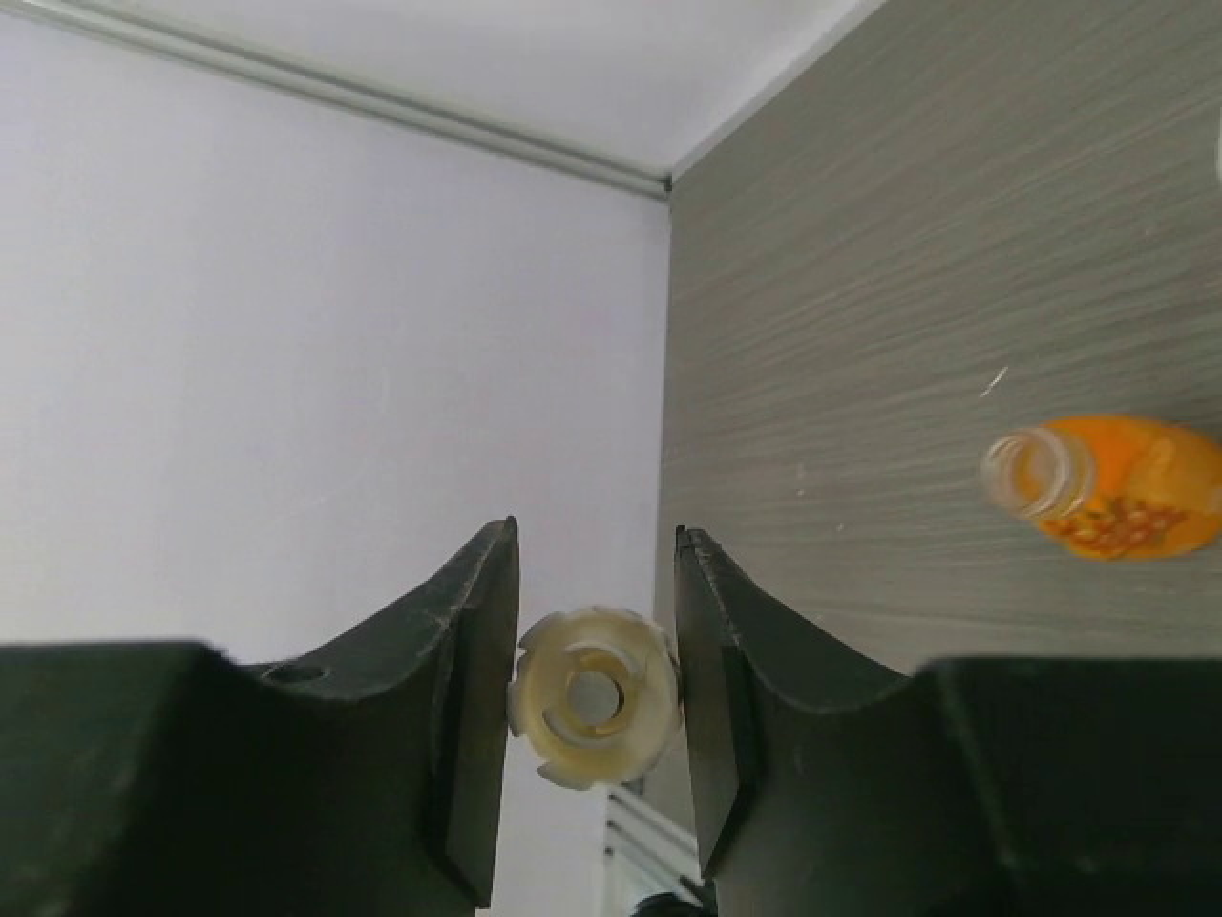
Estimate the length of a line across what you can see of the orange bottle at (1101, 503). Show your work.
Actual size: about 6.2 cm
Edge pixels: (1101, 415), (1101, 558)
Size in the image = 558 - 415 = 143 px
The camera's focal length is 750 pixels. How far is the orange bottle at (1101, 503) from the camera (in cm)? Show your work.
Distance = focal length * actual size / size in the image = 750 * 6.2 / 143 = 32.5 cm
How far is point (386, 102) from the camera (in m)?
0.800
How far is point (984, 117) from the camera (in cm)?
48.5
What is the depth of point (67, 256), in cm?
67.2
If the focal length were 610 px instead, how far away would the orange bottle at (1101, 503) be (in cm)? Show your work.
Distance = focal length * actual size / size in the image = 610 * 6.2 / 143 = 26.4 cm
